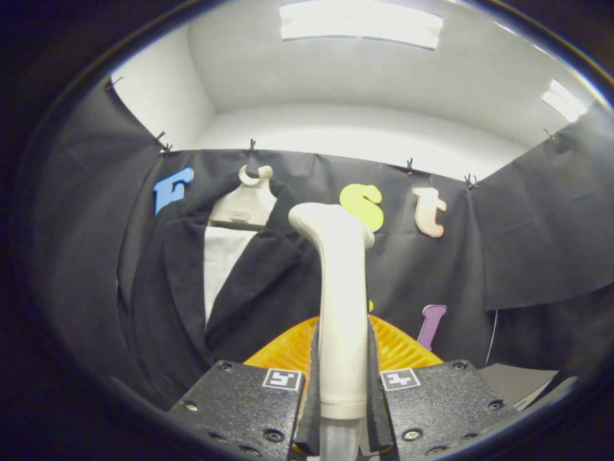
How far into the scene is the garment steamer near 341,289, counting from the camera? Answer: 12.1 cm
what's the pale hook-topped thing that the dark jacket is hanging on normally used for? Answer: it's used for hanging up clothes.
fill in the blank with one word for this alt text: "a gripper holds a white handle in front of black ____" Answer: curtains
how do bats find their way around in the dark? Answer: many bats make high-pitched sounds and listen for the echoes.
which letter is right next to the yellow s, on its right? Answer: the letter t
